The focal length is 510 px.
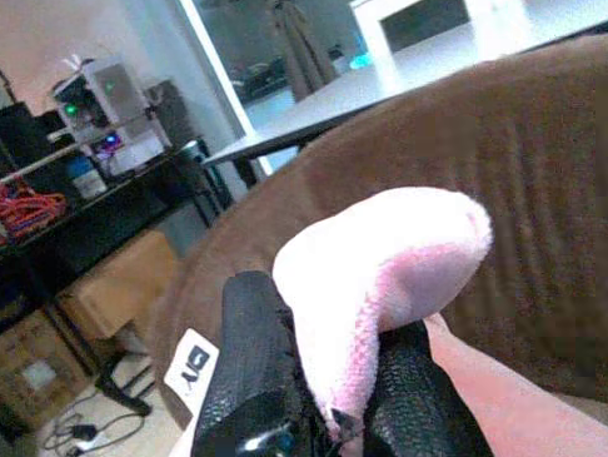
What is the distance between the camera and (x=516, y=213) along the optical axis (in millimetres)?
572

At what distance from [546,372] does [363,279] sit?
61.5 centimetres

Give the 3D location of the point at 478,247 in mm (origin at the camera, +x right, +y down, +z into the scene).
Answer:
(22, 2, 66)

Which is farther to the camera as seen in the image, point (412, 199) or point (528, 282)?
point (528, 282)

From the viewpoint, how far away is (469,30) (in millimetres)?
1120

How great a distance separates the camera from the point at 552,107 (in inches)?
21.52

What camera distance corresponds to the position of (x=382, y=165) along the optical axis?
69.1 cm

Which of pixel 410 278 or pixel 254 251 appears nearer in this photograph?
pixel 410 278

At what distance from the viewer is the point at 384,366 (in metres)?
0.065

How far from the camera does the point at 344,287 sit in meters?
0.063

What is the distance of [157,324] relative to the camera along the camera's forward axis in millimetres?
726

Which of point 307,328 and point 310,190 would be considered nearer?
point 307,328

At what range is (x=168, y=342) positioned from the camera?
705 mm

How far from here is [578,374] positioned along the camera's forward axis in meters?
0.568

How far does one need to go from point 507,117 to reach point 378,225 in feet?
1.886

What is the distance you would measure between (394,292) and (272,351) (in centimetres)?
1.7

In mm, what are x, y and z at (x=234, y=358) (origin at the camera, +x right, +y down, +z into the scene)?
(-9, 17, 65)

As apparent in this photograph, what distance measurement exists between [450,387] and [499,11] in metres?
1.297

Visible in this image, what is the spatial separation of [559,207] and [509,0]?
0.902 m

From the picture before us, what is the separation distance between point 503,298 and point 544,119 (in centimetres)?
19.9

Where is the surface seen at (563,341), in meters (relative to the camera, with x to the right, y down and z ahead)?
(0.279, 0.122, 0.563)

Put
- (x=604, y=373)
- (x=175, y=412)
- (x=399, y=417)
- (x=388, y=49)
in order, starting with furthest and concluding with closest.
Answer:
(x=388, y=49)
(x=175, y=412)
(x=604, y=373)
(x=399, y=417)

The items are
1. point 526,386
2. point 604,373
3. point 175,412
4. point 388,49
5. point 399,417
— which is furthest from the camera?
point 388,49
